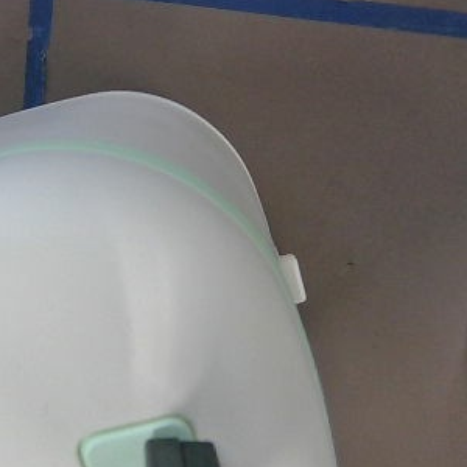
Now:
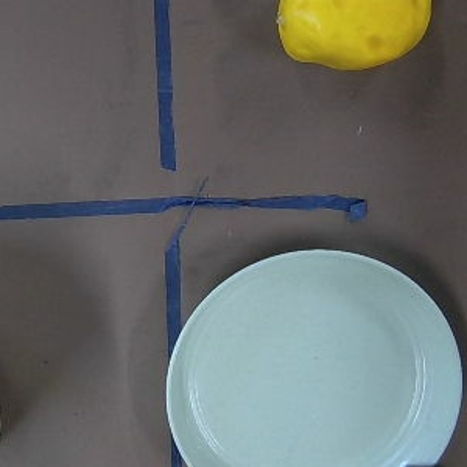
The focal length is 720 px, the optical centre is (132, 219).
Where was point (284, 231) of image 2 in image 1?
out of view
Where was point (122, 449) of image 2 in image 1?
[428, 409]
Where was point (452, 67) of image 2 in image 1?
out of view
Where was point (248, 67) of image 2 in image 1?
out of view
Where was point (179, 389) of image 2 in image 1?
out of view
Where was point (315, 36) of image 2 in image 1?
out of view
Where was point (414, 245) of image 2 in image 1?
out of view
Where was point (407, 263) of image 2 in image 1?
out of view
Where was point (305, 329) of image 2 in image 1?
out of view
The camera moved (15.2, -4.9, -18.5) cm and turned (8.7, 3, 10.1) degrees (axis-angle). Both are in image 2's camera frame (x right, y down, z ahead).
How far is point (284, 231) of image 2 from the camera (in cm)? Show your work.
Same point in image 1: out of view, so can't triangulate
Depth ≈ 49.6 cm
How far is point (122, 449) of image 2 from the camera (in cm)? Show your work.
Same point in image 1: (428, 409)
Lens distortion: small
With the camera's turn undone = (428, 409) rotated by (-8.7, -3, -10.1) degrees = (437, 471)
Parallax in x = 437 − 122 = 315 px
Pixels from centre = 437 − 132 = 305 px
Depth = (focal length × move right − pixels from centre × move ahead) ÷ parallax = (720 × 15.2 − 305 × (-18.5)) ÷ 315 = (10944 − (-5642.5)) ÷ 315 = 16586.5 ÷ 315 = 52.7 cm
